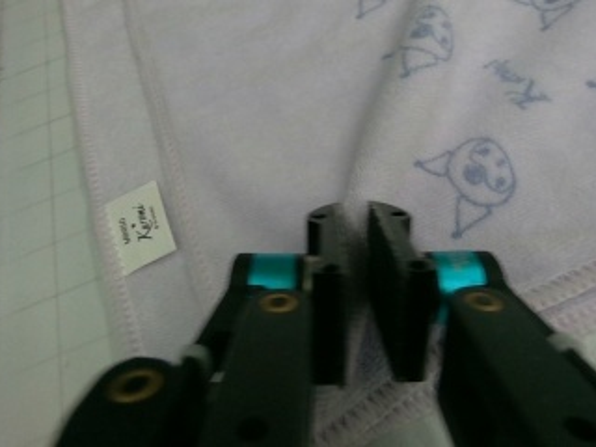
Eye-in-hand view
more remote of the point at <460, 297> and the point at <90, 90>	point at <90, 90>
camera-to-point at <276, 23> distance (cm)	17.3
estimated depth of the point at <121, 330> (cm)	11.6
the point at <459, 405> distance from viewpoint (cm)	6.4
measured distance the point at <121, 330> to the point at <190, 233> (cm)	3.4
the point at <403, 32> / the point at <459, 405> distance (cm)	13.6
